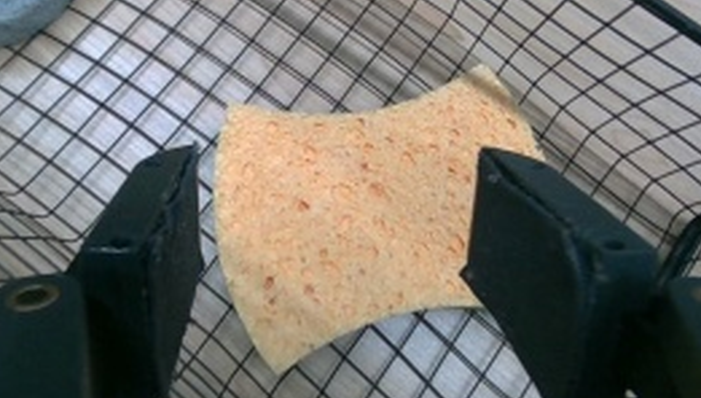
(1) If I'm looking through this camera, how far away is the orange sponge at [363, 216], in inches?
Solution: The orange sponge at [363, 216] appears at a camera distance of 6.6 inches.
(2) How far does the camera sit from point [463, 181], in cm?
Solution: The z-distance from the camera to point [463, 181] is 17.5 centimetres.
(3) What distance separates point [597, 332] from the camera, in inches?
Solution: Along the camera's viewing axis, point [597, 332] is 2.9 inches out.
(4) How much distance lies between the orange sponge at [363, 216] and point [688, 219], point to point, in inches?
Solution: The direct distance between the orange sponge at [363, 216] and point [688, 219] works out to 4.7 inches.
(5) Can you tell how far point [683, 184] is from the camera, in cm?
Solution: Looking through the camera, point [683, 184] is about 21.5 centimetres away.
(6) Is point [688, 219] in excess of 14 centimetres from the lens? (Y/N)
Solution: Y
